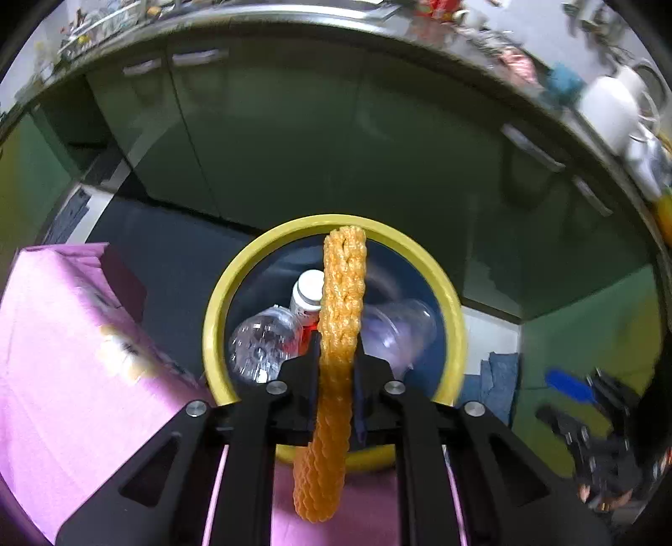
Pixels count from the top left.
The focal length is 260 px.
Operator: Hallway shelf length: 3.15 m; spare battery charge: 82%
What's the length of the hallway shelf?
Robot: 3.15 m
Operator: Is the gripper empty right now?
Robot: No, it's holding a long orange textured object.
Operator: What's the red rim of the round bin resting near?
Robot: The bin's rim is yellow, not red, and it's near the pink cloth.
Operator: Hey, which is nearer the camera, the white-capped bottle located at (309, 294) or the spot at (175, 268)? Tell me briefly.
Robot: the white-capped bottle located at (309, 294)
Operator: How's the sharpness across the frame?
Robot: It's a bit soft overall, with the edges and background blurrier than the middle.
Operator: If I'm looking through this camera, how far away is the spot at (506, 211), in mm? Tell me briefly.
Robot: Looks like 449 millimetres.
